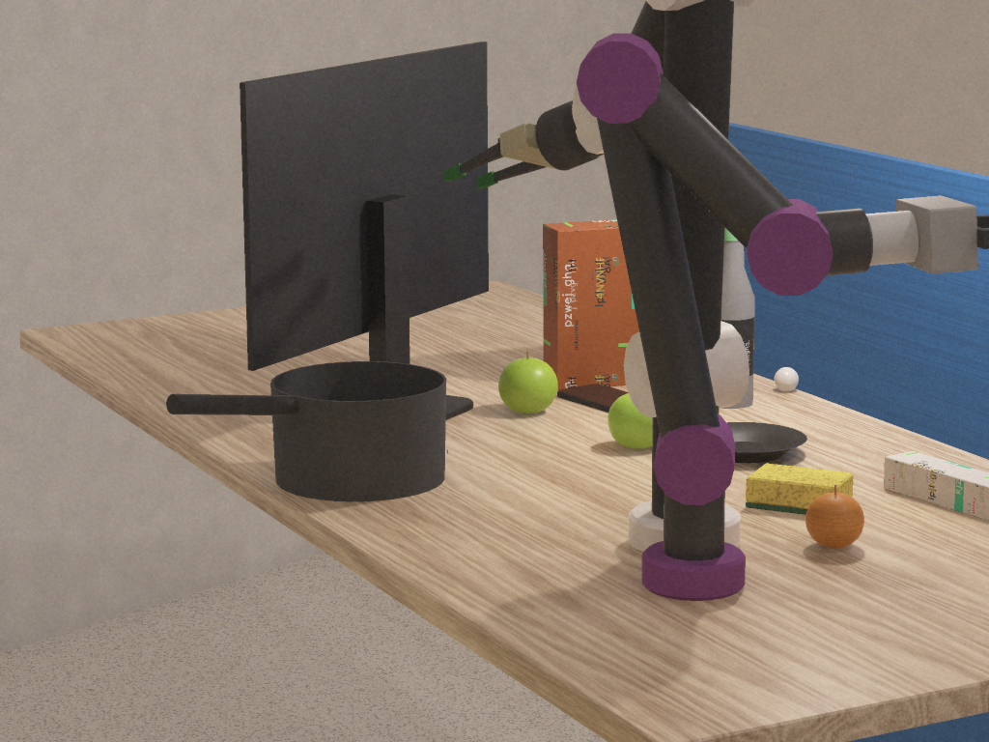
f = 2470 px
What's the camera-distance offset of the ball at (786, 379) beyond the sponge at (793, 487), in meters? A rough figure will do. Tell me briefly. Roughly 0.5 m.
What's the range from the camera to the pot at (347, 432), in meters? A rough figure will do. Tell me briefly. That's 2.7 m.
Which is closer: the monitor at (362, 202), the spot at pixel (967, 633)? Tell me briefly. Pretty sure it's the spot at pixel (967, 633).
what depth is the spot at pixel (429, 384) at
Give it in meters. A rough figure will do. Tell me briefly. The spot at pixel (429, 384) sits about 2.9 m away.
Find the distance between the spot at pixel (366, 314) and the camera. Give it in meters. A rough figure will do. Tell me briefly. The spot at pixel (366, 314) sits about 3.1 m away.
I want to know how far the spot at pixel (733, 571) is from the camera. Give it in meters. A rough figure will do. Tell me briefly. Depth: 2.4 m.
